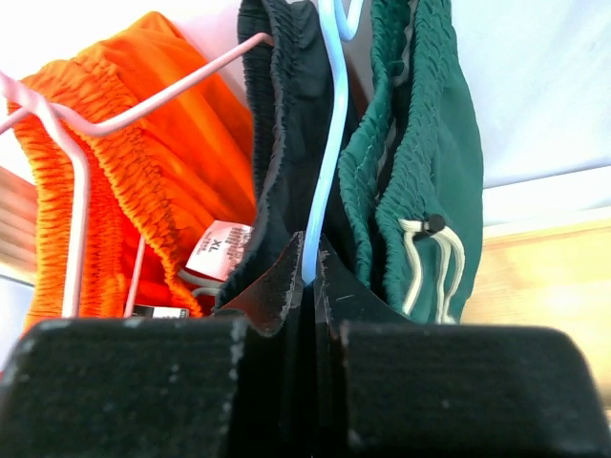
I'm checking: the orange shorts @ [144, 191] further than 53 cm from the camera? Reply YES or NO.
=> NO.
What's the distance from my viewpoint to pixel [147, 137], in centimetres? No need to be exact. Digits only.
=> 24
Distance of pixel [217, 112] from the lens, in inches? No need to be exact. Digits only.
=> 12
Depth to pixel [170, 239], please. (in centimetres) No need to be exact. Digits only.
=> 23
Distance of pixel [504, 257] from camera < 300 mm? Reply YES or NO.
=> NO.
